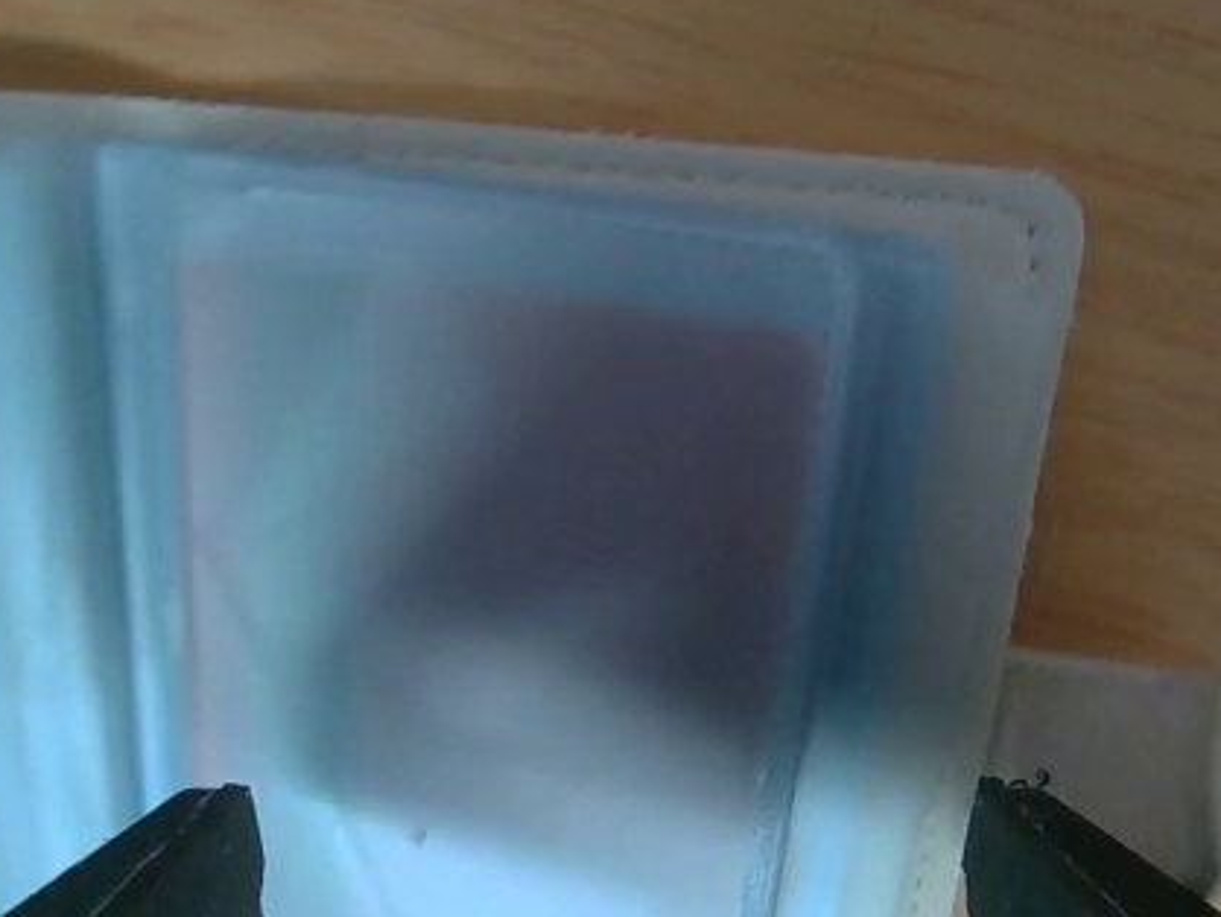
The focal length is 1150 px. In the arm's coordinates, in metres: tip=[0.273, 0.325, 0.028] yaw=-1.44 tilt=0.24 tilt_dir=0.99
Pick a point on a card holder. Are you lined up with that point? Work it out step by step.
Card holder: at (533, 503)
Going straight down, the gripper lands at: (633, 781)
Error right in the picture ~ -0.009 m
Error up in the picture ~ 0.026 m
Picture right, in the arm's axes = (cos(yaw), sin(yaw)) = (cos(-1.44), sin(-1.44)) = (0.130, -0.991)
Picture up, in the arm's axes = (-sin(yaw), cos(yaw)) = (0.991, 0.130)
Move = error right * picture right + error up * picture up = -0.009 * (0.130, -0.991) + 0.026 * (0.991, 0.130) = (0.025, 0.012) m
Target = tip + move = (0.273, 0.325) + (0.025, 0.012) = (0.298, 0.337) m
Distance to move = sqrt(0.025**2 + 0.012**2) = 0.028 m
Lined up (within 0.02 m)? 0.028 >= 0.02, so no
